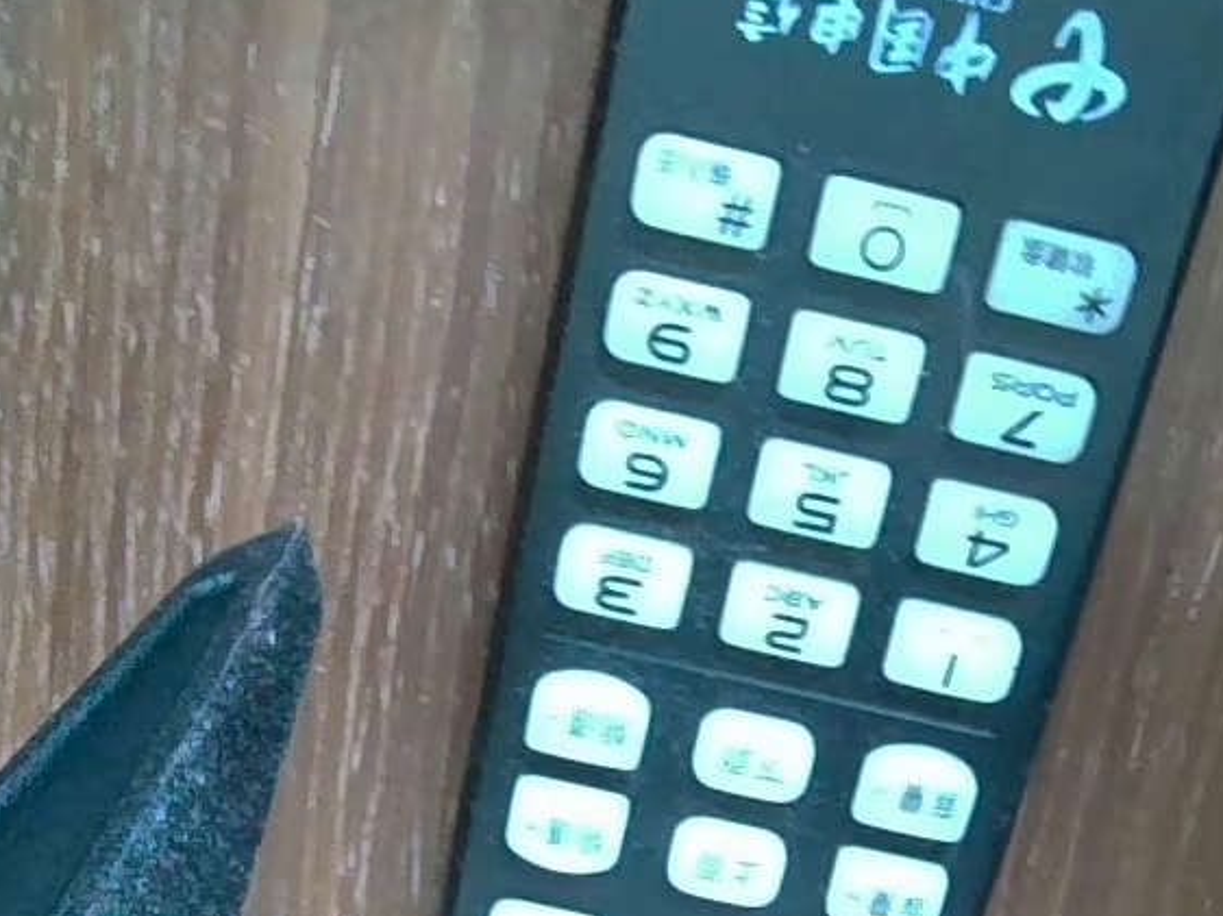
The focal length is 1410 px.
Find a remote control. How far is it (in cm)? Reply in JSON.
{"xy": [936, 16], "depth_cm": 10.5}
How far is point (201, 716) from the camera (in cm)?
9.2
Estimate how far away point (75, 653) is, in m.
0.143
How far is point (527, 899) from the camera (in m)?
0.128
